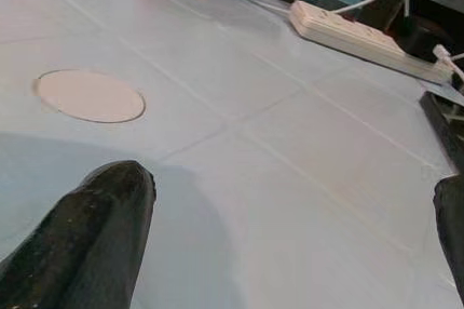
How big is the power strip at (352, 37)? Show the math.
Real span: about 19.9 cm
Edge pixels: (288, 14), (451, 73)
Span in pixels = sqrt((451 - 288)^2 + (73 - 14)^2) = 173 px
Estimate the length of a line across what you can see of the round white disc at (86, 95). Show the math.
Real span: about 5.0 cm
Edge pixels: (34, 86), (144, 106)
Span in pixels = sqrt((144 - 34)^2 + (106 - 86)^2) = 112 px
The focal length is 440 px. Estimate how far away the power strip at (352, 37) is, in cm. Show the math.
Distance = focal length * real span / span in pixels = 440 * 19.9 / 173 = 50.6 cm
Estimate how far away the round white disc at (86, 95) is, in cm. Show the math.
Distance = focal length * real span / span in pixels = 440 * 5.0 / 112 = 19.6 cm
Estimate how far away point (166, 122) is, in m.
0.211
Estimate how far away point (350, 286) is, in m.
0.159
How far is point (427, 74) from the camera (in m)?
0.502
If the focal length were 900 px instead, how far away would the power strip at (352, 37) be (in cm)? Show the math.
Distance = focal length * real span / span in pixels = 900 * 19.9 / 173 = 103.5 cm
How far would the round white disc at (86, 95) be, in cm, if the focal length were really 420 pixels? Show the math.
Distance = focal length * real span / span in pixels = 420 * 5.0 / 112 = 18.8 cm
